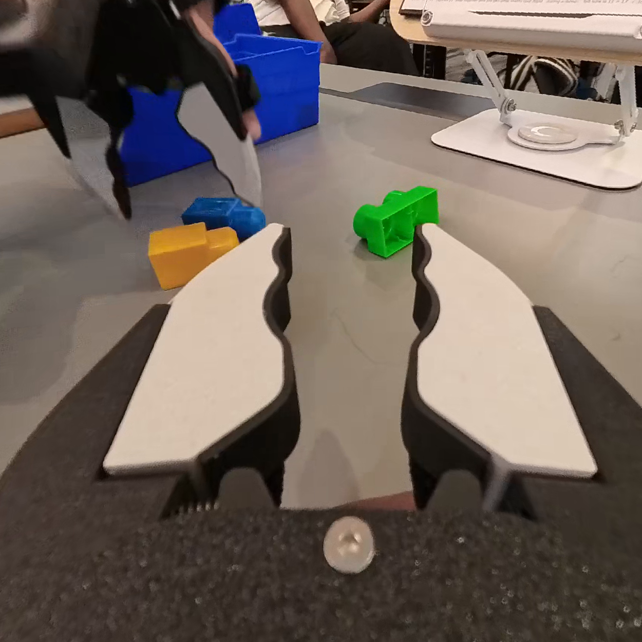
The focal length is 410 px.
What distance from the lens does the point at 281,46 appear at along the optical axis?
534mm

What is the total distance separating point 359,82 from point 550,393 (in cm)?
78.8

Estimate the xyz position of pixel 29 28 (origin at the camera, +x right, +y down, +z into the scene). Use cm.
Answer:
(-9.5, -9.7, 13.1)

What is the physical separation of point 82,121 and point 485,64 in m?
0.393

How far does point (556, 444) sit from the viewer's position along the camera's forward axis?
2.57 inches

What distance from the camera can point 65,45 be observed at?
0.143 meters

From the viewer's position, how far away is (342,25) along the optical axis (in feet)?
4.568

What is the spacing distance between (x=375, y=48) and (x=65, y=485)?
1.656 m

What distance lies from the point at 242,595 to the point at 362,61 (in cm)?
166.6

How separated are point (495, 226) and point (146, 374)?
30.5cm

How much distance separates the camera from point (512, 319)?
0.087m

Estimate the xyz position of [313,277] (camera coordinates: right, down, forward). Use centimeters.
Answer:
(-0.3, -3.5, 29.5)

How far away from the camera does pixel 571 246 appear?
28.6cm

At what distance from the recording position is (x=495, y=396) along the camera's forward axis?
73 millimetres

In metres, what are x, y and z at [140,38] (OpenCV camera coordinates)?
(-0.090, -0.145, 0.199)

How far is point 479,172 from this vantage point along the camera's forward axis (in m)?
0.389

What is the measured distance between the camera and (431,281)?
9.7cm
